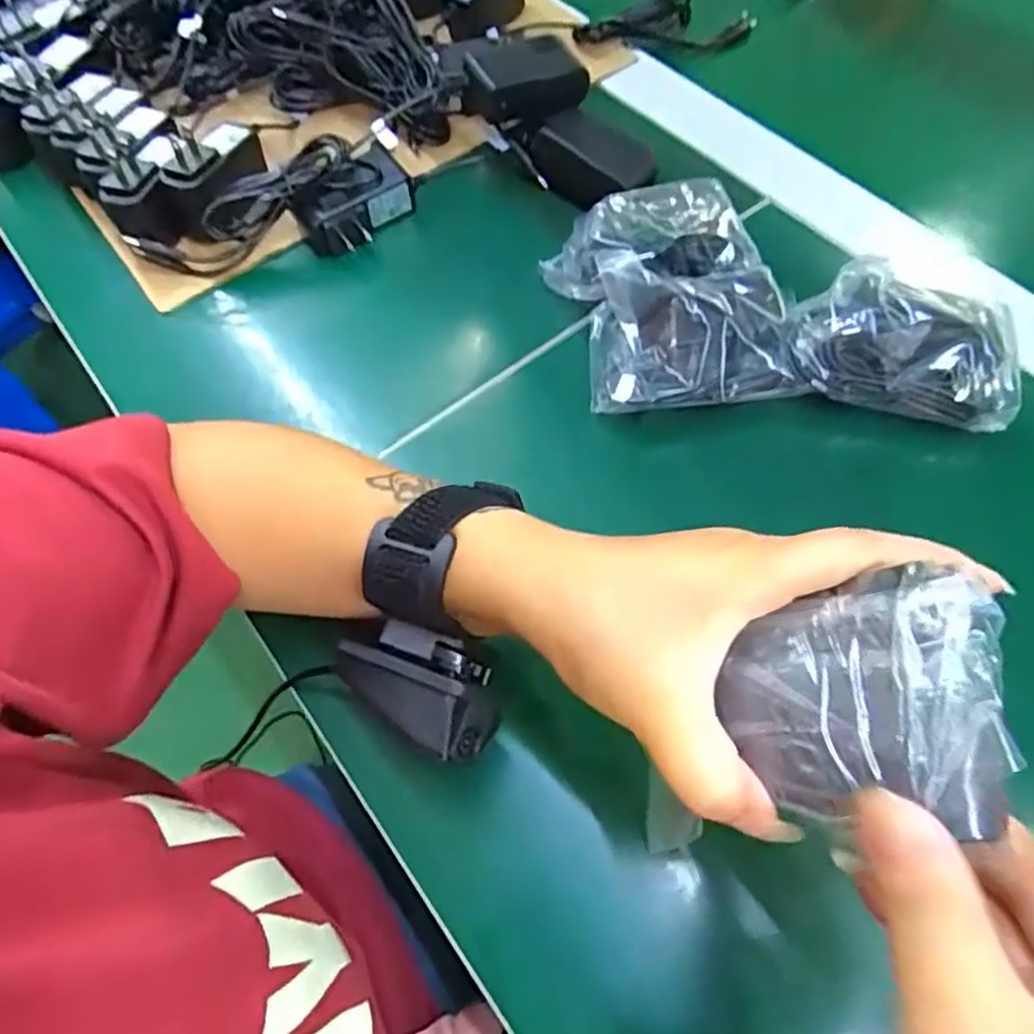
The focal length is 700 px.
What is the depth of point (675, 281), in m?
0.36
